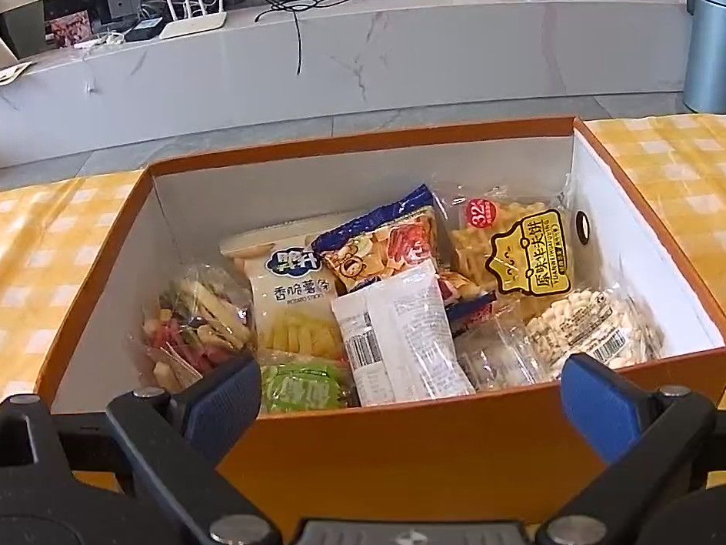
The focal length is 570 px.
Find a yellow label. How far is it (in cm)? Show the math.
Position in the image: (529, 259)
Endpoints: (486, 264), (566, 250)
Span in the image = sqrt((566 - 486)**2 + (264 - 250)**2) = 81 px
True span ~ 5.1 cm
Distance = focal length * true span / span in the image = 570 * 5.1 / 81 = 35.9 cm
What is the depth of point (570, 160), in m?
0.38
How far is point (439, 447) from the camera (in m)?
0.21
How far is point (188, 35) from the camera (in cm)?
147.6
